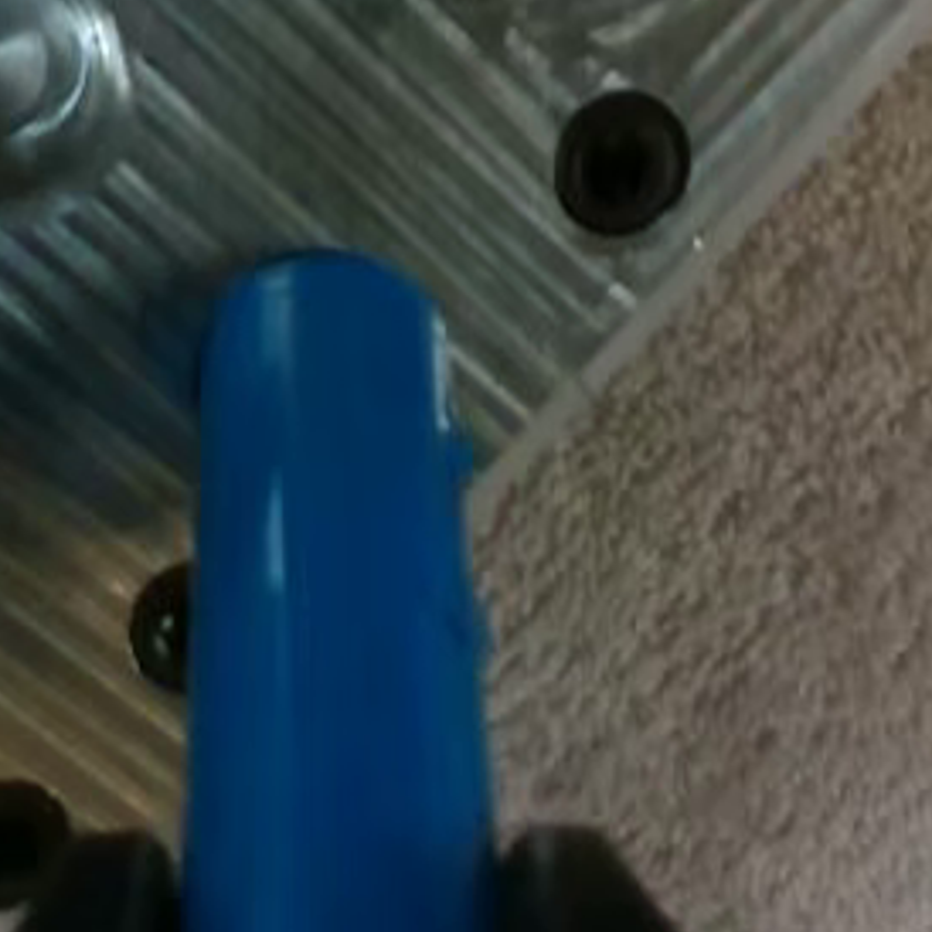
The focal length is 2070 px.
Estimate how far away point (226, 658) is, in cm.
11.2
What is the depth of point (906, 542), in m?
0.228
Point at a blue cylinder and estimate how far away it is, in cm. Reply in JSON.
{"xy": [341, 821], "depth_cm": 9.9}
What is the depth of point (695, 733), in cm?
22.9
